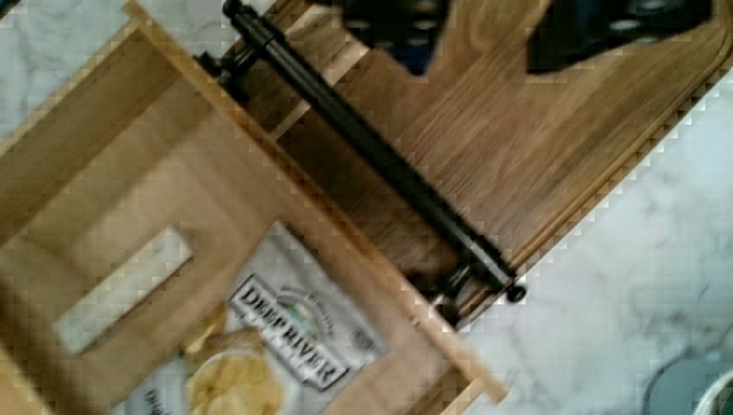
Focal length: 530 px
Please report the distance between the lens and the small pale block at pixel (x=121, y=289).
Around 39.9 cm.
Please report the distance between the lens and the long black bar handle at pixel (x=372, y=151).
Around 37.6 cm.
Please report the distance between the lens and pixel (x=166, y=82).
Around 44.1 cm.
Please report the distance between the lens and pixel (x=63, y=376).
Around 41.9 cm.
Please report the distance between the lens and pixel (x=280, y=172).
Around 35.2 cm.
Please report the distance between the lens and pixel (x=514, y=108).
Around 44.2 cm.
